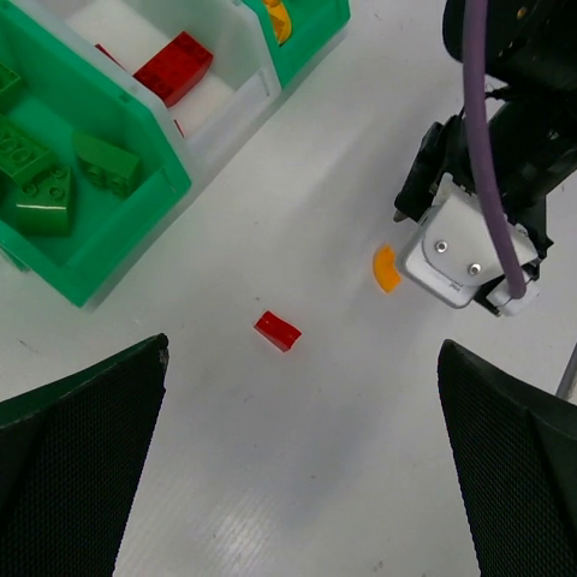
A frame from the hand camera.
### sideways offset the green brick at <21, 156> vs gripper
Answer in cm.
left by 19.9

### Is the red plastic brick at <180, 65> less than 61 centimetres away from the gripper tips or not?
yes

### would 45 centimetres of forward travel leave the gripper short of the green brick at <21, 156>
no

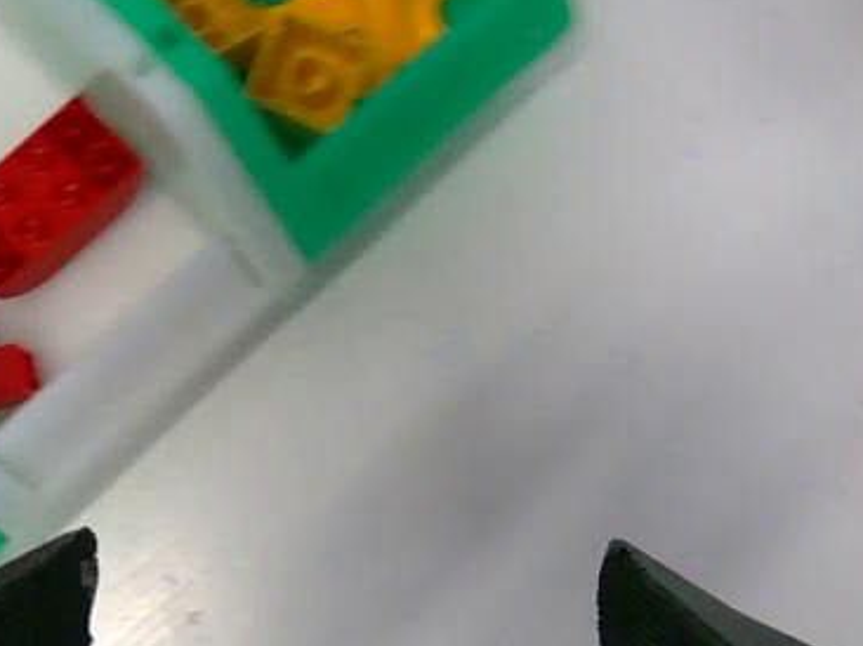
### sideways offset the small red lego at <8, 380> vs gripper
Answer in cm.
left by 11.2

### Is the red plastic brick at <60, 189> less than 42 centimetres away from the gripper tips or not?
yes

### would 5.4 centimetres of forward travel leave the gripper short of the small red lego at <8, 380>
yes

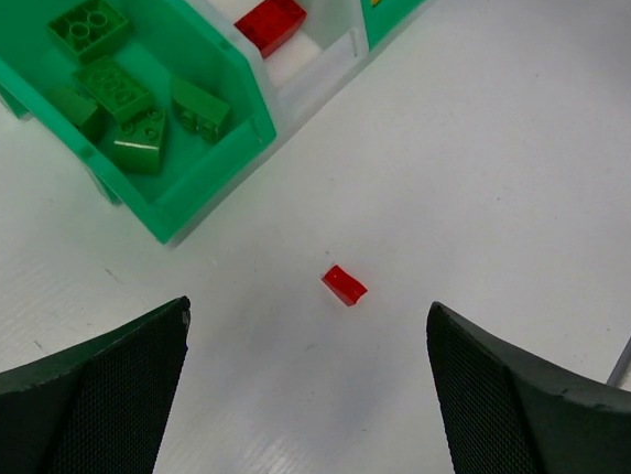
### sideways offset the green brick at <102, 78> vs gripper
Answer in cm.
left by 16.0

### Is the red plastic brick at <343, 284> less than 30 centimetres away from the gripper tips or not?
yes

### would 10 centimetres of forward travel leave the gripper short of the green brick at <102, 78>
yes

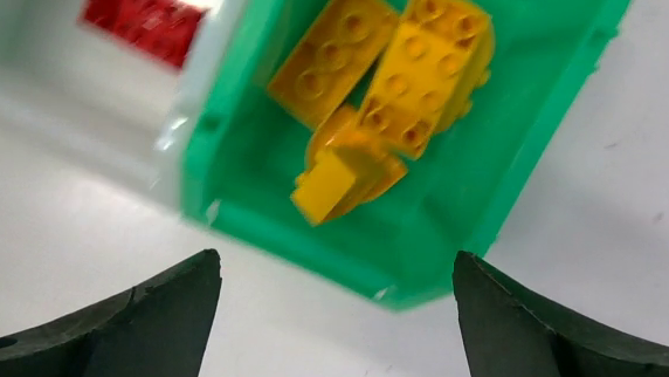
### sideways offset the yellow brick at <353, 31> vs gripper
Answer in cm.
right by 0.6

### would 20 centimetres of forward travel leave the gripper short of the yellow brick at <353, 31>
no

